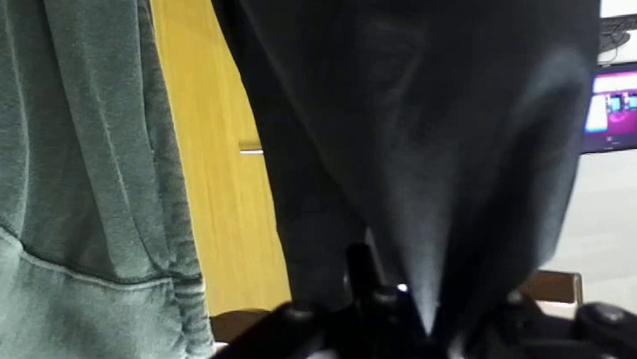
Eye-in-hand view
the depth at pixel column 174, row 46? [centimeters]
Approximately 238.4 centimeters.
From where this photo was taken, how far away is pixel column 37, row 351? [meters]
Approximately 0.292 meters.
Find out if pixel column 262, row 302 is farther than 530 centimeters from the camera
No.
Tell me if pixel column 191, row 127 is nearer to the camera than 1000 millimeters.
No.
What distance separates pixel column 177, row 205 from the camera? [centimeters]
Approximately 32.8 centimeters.
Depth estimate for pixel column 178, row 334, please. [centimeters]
Approximately 32.1 centimeters.
